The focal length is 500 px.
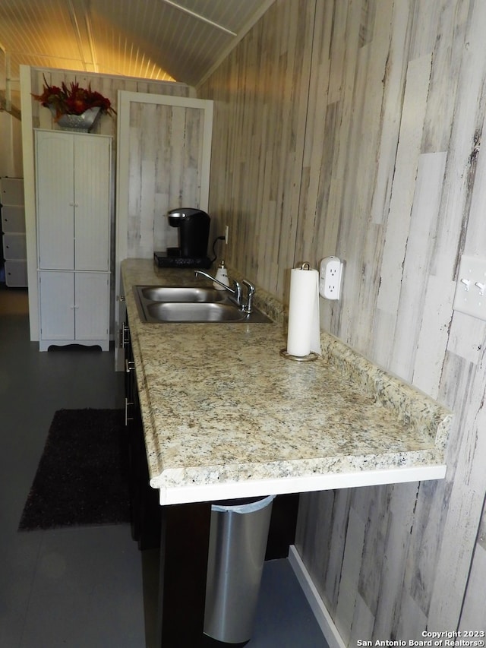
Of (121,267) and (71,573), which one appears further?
(121,267)

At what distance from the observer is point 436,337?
3.51 feet

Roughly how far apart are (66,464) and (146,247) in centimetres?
169

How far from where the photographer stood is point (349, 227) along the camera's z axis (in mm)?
1468

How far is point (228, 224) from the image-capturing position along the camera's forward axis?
3039 millimetres

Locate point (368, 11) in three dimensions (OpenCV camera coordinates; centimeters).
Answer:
(34, -85, 136)

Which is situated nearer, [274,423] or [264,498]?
[274,423]

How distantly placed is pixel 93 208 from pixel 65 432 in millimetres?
1987

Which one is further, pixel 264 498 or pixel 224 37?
pixel 224 37

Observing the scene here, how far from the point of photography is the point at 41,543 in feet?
6.29

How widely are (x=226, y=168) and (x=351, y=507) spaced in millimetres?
2287

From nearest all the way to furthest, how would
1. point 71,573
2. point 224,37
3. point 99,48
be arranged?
point 71,573 < point 224,37 < point 99,48

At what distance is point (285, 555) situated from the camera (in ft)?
6.17

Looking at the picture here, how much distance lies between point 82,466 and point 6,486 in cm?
35

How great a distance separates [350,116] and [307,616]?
62.0 inches

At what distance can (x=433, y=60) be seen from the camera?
108 cm

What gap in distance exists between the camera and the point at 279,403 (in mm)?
1161

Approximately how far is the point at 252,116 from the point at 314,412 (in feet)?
6.16

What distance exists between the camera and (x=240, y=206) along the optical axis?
2.76m

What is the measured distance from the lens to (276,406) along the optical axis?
1142mm

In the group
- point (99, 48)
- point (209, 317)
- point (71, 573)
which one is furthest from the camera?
point (99, 48)

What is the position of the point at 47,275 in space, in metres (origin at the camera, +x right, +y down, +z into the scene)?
(-1.58, -0.39, 4.07)

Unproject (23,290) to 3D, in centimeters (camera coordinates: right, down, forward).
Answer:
(-307, -47, 700)
